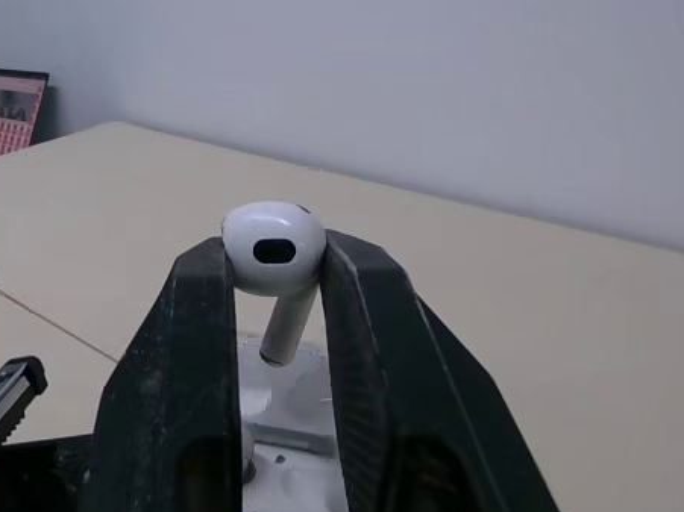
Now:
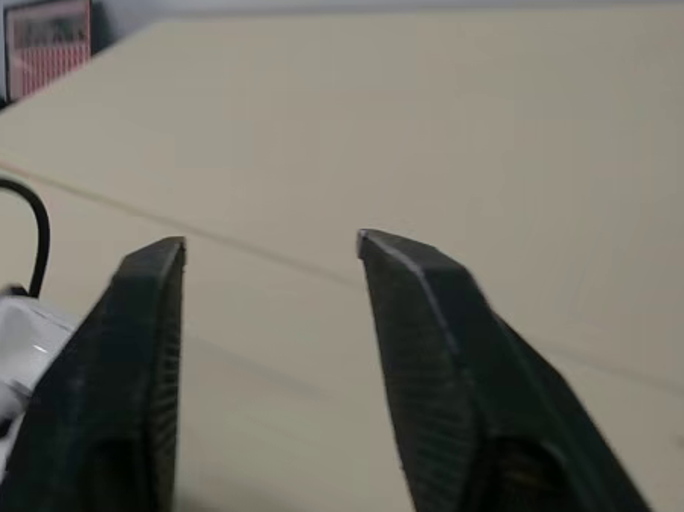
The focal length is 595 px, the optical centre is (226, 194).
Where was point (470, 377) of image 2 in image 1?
on the gripper
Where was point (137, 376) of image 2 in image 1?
on the gripper
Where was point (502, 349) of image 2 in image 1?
on the gripper
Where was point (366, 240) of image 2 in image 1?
on the gripper
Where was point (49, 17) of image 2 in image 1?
out of view
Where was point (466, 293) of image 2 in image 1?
on the gripper
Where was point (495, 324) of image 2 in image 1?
on the gripper
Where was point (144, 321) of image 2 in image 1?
on the gripper
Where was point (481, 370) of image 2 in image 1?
on the gripper
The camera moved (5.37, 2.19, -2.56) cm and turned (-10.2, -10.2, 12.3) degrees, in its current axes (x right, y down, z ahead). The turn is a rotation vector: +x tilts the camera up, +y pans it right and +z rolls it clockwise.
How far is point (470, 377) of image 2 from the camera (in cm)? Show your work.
Same point in image 1: it moves with the camera, so can't triangulate
Depth by eye: about 6.2 cm
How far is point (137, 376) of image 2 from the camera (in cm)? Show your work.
Same point in image 1: it moves with the camera, so can't triangulate
Depth by eye: about 6.3 cm
